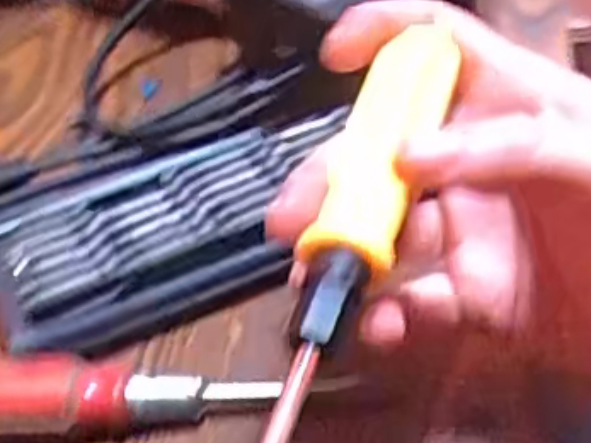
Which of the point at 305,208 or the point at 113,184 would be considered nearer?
the point at 305,208

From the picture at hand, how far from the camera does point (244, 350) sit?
303 millimetres

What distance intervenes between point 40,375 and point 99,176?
0.101 metres

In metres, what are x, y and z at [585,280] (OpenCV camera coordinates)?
(0.070, 0.014, 0.235)

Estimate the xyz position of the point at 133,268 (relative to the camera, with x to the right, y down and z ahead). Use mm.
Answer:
(-53, 15, 308)

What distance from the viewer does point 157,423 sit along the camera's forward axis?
27.0 cm

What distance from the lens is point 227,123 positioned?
36.0 cm

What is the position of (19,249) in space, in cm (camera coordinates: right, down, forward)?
(-9.4, 0.9, 31.8)

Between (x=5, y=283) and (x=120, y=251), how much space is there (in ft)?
0.127

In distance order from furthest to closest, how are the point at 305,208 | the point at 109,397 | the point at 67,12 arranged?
the point at 67,12
the point at 109,397
the point at 305,208

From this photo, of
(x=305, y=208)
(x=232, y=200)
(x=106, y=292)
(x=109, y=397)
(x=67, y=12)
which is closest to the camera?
(x=305, y=208)

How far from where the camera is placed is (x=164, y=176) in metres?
0.343

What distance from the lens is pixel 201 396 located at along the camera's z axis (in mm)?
273

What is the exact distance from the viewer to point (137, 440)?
0.883 ft

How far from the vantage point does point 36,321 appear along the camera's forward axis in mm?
294

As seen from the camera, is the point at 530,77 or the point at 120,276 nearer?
the point at 530,77

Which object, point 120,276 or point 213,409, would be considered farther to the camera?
point 120,276

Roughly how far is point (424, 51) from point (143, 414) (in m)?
0.127

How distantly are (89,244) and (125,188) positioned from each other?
0.102ft

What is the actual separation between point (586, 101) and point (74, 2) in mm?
296

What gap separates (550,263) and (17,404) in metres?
0.147

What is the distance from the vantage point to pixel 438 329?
0.808 ft

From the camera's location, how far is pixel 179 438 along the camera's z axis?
0.885 ft
